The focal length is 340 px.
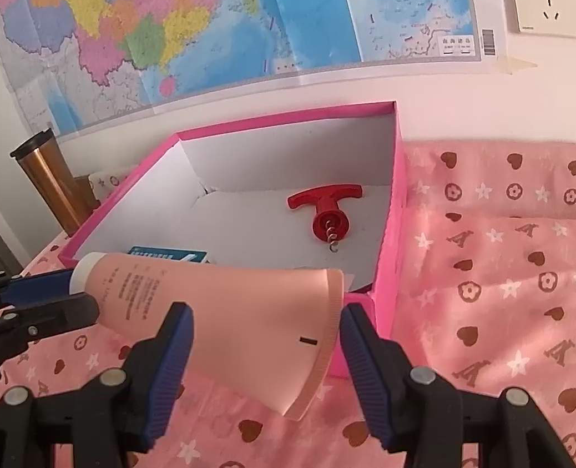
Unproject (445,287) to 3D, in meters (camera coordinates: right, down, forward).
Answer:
(0.130, 0.044, 0.256)

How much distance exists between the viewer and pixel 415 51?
0.300 metres

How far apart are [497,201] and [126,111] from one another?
546 mm

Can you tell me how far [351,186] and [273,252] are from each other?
118 millimetres

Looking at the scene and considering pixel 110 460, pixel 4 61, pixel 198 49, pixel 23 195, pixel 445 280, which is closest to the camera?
pixel 110 460

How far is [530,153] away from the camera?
29.4 cm

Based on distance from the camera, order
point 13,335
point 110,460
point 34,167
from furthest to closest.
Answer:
1. point 34,167
2. point 13,335
3. point 110,460

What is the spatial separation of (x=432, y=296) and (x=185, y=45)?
0.404 metres

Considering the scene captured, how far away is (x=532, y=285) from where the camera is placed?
0.763ft

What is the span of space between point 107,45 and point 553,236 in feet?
2.072

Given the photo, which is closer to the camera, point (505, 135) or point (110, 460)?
point (110, 460)

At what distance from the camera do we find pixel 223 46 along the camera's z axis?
1.206 feet

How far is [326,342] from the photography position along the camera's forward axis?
12.3 centimetres

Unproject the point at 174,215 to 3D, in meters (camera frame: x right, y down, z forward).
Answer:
(-0.150, -0.025, 0.435)

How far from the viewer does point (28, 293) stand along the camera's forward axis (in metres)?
0.168

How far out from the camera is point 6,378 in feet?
0.931

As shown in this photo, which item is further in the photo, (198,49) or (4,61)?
(4,61)

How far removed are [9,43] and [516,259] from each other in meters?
0.941

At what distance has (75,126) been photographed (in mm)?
556

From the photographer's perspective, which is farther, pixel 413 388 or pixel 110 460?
pixel 413 388

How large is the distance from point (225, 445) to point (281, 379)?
0.452ft

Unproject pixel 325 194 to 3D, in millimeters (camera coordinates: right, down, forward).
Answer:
(42, -45, 379)

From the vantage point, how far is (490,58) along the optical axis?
0.888 feet
